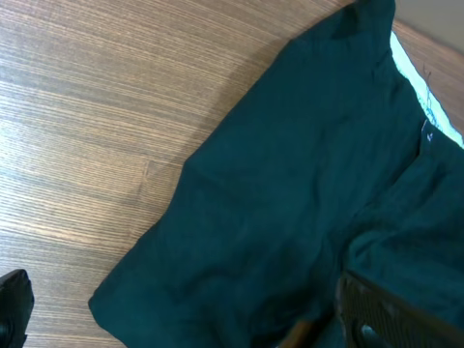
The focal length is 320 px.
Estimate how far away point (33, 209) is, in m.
0.29
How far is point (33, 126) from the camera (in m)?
0.30
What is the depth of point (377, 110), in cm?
40.7
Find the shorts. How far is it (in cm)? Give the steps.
Position in the image: (312, 193)
Endpoints: (291, 41), (291, 327)
Size in the image = 327 - 41 = 286 px
Physical size ~ 33.5 cm
Distance = focal length * physical size / size in the image = 320 * 33.5 / 286 = 37.5 cm
